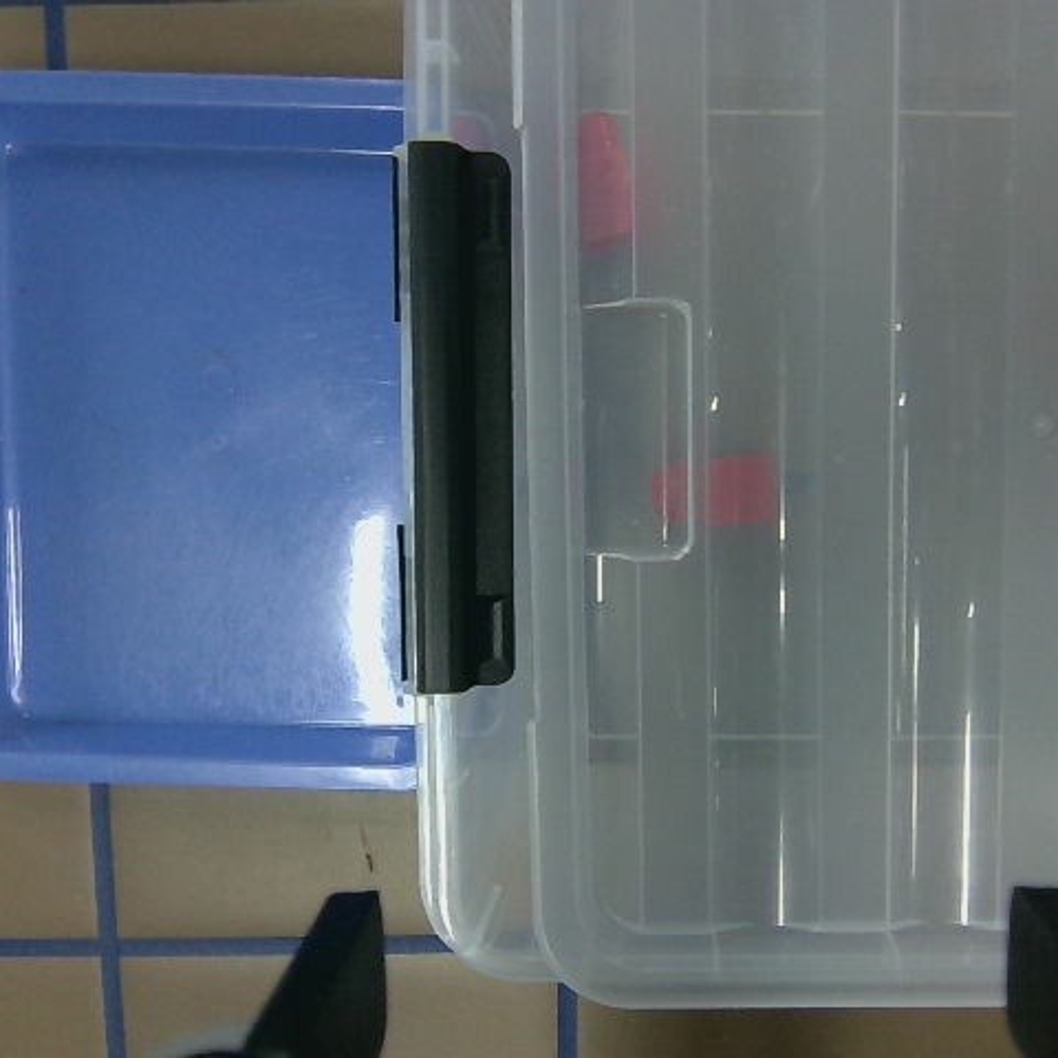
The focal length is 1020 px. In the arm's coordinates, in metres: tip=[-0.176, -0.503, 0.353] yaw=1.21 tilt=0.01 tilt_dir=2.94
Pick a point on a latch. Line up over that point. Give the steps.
Latch: pixel (457, 422)
Going straight down, the gripper lands at: (650, 584)
Error right in the image ~ -0.066 m
Error up in the image ~ 0.079 m
Image right, in the arm's axes = (cos(yaw), sin(yaw)) = (cos(1.21), sin(1.21)) = (0.353, 0.936)
Image up, in the arm's axes = (-sin(yaw), cos(yaw)) = (-0.936, 0.353)
Move = error right * image right + error up * image up = -0.066 * (0.353, 0.936) + 0.079 * (-0.936, 0.353) = (-0.097, -0.034) m
New position = tip + move = (-0.176, -0.503) + (-0.097, -0.034) = (-0.273, -0.537) m
Length of the move = sqrt((-0.097)**2 + (-0.034)**2) = 0.103 m
Already lined up (within 0.02 m)? 0.103 >= 0.02, so no
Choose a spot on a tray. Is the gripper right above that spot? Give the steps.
Tray: pixel (157, 422)
Going straight down, the gripper lands at: (650, 584)
Error right in the image ~ -0.241 m
Error up in the image ~ 0.084 m
Image right, in the arm's axes = (cos(yaw), sin(yaw)) = (cos(1.21), sin(1.21)) = (0.353, 0.936)
Image up, in the arm's axes = (-sin(yaw), cos(yaw)) = (-0.936, 0.353)
Move = error right * image right + error up * image up = -0.241 * (0.353, 0.936) + 0.084 * (-0.936, 0.353) = (-0.164, -0.196) m
New position = tip + move = (-0.176, -0.503) + (-0.164, -0.196) = (-0.340, -0.699) m
Length of the move = sqrt((-0.164)**2 + (-0.196)**2) = 0.256 m
Lined up (within 0.02 m)? 0.256 >= 0.02, so no
